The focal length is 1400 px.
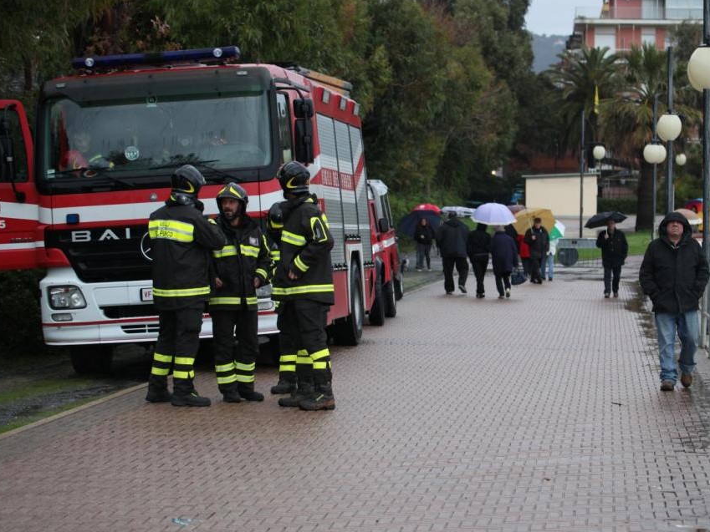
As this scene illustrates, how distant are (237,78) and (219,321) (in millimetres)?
3073

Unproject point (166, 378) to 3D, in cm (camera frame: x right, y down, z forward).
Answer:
(-166, 100, 1258)

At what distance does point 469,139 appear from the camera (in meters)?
63.9

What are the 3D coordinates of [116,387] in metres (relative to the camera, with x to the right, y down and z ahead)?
(-2.43, 1.24, 14.57)

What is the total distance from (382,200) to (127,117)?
35.9 ft

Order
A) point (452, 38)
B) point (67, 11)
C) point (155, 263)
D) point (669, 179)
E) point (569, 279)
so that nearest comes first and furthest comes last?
point (155, 263), point (67, 11), point (669, 179), point (569, 279), point (452, 38)

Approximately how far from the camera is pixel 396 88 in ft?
138

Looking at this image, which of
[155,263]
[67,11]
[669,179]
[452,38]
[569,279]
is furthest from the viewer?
[452,38]

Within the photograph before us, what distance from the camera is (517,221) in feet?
131

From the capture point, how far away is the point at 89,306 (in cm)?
1432

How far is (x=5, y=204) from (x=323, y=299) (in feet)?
12.9

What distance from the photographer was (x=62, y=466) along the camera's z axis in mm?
9744

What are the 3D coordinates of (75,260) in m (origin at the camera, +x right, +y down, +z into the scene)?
(-2.79, -0.05, 14.31)

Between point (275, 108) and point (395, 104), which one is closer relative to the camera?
point (275, 108)

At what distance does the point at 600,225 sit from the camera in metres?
32.6

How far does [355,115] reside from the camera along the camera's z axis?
64.9 feet

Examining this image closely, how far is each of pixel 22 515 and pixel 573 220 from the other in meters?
63.7

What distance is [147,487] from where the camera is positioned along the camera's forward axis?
29.5 ft

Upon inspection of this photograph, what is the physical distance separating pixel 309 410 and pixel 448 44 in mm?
40284

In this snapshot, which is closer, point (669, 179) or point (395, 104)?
point (669, 179)

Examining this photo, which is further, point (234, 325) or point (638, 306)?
point (638, 306)

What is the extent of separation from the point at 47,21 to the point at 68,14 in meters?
0.30

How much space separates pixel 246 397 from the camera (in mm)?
12820
